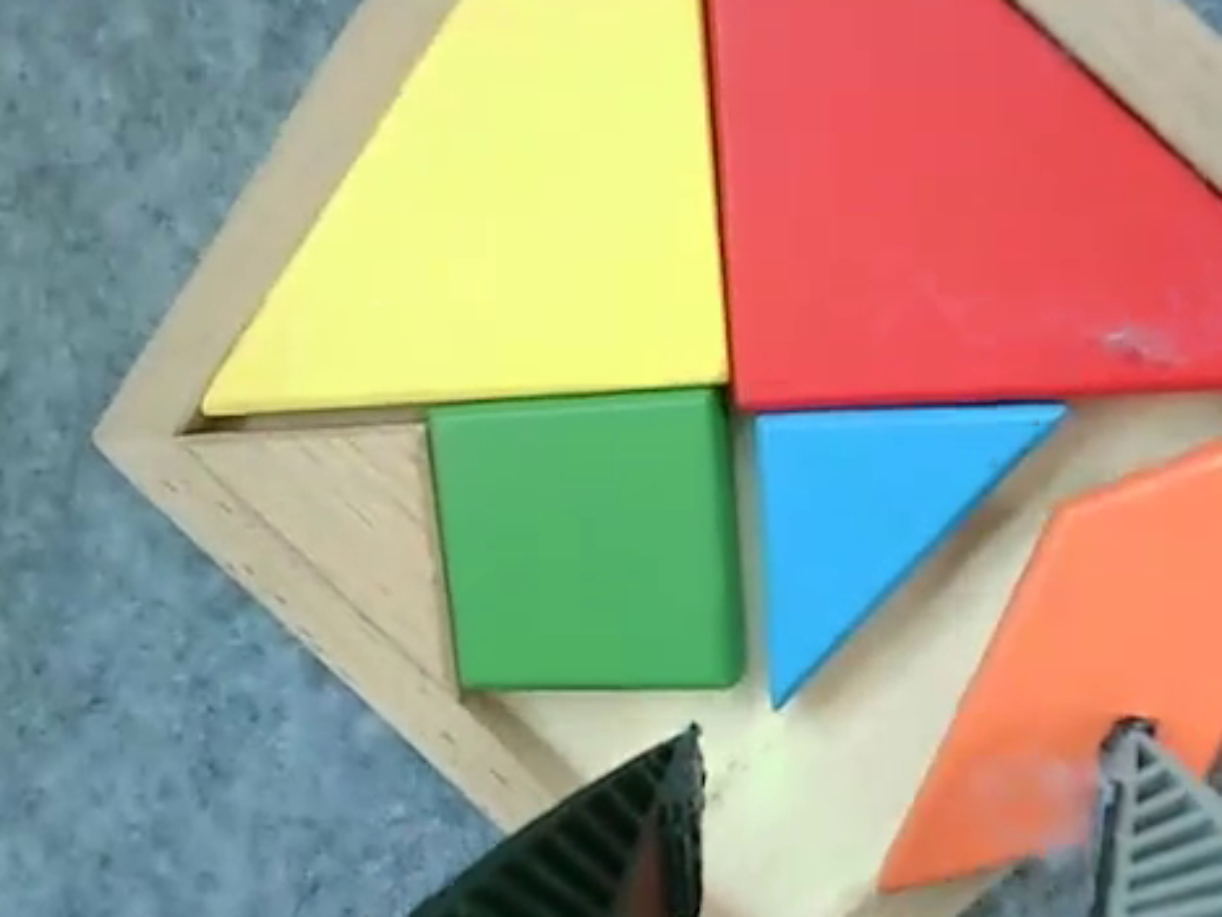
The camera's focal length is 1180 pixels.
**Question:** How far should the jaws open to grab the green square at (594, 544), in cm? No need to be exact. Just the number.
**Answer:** 4

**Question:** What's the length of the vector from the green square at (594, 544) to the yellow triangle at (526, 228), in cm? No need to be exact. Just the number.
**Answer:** 4

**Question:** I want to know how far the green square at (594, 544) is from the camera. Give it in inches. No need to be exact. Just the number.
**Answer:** 5

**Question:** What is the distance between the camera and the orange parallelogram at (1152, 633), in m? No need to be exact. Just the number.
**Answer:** 0.12

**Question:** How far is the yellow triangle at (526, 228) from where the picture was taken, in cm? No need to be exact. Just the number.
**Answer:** 13

